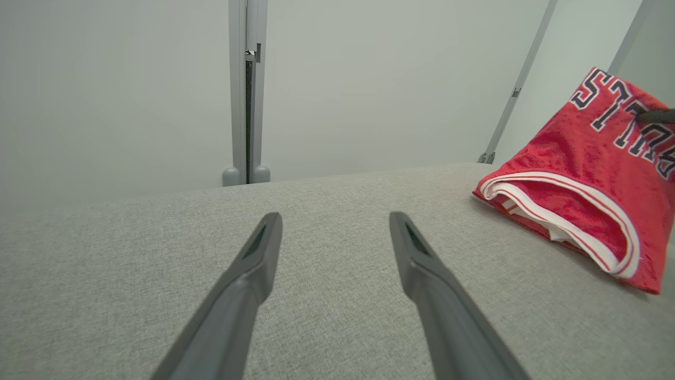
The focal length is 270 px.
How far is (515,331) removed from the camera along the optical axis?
0.178m

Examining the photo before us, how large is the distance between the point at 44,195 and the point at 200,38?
1.281 ft

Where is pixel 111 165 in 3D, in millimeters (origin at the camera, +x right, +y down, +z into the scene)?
(-416, -45, 492)

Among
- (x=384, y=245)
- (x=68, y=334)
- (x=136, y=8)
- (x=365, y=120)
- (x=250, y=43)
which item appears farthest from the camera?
(x=365, y=120)

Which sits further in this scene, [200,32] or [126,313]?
[200,32]

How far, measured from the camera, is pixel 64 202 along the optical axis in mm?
482

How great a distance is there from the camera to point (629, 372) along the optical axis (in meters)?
0.165

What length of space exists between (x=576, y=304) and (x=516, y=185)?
0.460ft

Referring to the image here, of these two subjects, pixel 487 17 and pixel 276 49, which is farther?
pixel 487 17

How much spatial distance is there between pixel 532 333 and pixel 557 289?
69 mm

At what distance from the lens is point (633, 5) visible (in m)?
0.635

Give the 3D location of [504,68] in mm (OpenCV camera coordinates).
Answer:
(551, -400, 866)

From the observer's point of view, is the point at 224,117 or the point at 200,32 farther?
the point at 224,117

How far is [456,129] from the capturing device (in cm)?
92.1

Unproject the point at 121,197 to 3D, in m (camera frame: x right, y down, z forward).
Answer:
(-0.423, 0.015, 0.527)

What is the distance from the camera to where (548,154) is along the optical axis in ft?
1.046

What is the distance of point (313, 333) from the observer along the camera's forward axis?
0.155 metres

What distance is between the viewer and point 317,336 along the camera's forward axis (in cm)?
15.4

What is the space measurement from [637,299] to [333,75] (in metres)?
0.605

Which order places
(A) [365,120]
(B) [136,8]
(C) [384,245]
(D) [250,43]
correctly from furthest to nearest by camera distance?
(A) [365,120] > (D) [250,43] > (B) [136,8] > (C) [384,245]

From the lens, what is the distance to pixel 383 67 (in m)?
0.672

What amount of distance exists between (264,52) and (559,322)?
586 mm

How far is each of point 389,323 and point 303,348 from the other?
5.5 cm
